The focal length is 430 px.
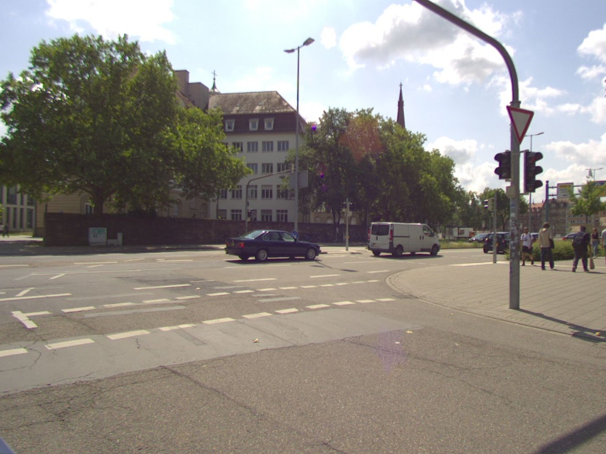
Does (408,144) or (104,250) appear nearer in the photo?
(104,250)

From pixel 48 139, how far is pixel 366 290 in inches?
1085

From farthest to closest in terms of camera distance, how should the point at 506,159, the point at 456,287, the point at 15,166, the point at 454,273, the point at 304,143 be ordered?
1. the point at 304,143
2. the point at 15,166
3. the point at 454,273
4. the point at 456,287
5. the point at 506,159

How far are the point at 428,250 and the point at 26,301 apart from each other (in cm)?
2128

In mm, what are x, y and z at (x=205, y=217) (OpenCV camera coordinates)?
(-14214, -1271, 63730)

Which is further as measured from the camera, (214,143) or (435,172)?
(435,172)

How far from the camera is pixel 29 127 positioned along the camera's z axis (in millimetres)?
30193

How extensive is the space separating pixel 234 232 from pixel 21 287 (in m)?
30.9

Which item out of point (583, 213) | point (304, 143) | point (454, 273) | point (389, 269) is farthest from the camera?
point (304, 143)

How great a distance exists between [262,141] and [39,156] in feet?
118

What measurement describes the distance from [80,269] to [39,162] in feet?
56.4

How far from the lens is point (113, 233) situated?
34.3 meters

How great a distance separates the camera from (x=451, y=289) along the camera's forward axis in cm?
1271

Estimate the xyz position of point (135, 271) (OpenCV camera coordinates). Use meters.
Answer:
(-6.19, 1.60, 16.28)

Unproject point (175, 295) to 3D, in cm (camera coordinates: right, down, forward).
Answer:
(-308, 162, 1060)

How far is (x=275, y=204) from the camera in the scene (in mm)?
61594

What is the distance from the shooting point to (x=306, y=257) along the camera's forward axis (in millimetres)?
20517

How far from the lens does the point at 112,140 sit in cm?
3223

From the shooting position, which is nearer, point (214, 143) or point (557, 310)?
point (557, 310)

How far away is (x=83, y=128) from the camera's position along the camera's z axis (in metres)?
34.0

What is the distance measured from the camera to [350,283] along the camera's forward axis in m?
14.4

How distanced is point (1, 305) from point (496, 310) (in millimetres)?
10181

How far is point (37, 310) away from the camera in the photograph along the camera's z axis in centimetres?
828
